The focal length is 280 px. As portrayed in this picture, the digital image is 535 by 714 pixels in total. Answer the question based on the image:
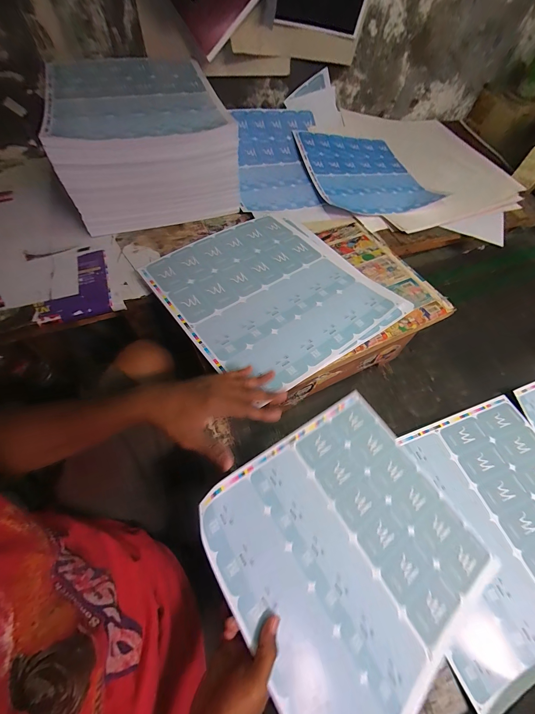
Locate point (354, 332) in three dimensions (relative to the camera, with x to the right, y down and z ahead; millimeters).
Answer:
(156, -44, 509)

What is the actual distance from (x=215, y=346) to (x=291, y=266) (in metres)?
0.250

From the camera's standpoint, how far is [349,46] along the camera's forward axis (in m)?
0.804

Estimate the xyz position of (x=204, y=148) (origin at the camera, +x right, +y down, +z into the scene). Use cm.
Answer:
(-13.4, -44.2, 60.0)

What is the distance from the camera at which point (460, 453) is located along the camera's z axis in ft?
1.834

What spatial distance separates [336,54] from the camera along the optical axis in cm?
81.1

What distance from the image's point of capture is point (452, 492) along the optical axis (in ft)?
1.701

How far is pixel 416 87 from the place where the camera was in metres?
0.989

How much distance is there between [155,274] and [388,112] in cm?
108.6

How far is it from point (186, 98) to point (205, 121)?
0.464 ft

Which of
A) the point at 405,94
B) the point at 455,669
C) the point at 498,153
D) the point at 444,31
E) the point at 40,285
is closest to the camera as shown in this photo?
the point at 455,669

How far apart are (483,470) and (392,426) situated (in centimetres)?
18.0

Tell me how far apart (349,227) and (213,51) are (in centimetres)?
55.8

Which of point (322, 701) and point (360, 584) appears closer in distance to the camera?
point (322, 701)

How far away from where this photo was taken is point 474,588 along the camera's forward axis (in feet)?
1.469

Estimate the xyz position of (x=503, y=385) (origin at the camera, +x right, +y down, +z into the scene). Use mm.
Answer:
(530, 63, 635)

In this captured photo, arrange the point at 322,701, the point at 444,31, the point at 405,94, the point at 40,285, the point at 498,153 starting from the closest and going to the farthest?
the point at 322,701, the point at 40,285, the point at 444,31, the point at 405,94, the point at 498,153

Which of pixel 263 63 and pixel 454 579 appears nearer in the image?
pixel 454 579

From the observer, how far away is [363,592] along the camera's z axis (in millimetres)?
406

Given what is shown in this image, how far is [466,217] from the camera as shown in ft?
2.523

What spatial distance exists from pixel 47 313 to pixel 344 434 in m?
0.618

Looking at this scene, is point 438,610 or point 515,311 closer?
point 438,610

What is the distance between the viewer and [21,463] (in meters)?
0.361
